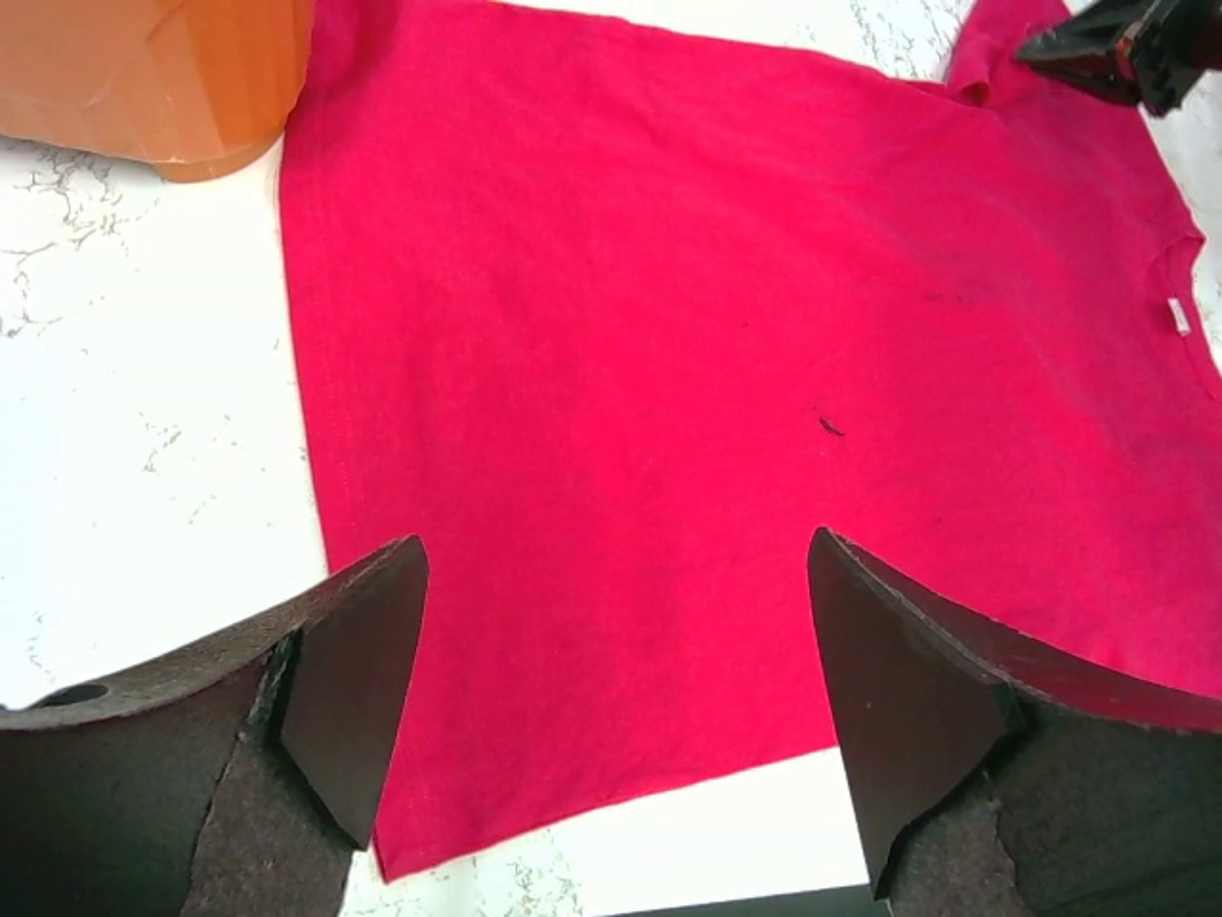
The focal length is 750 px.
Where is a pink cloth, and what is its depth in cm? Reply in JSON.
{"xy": [659, 304], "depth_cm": 41.6}
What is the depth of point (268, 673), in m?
0.083
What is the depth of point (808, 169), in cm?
47.4
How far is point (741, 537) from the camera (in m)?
0.401
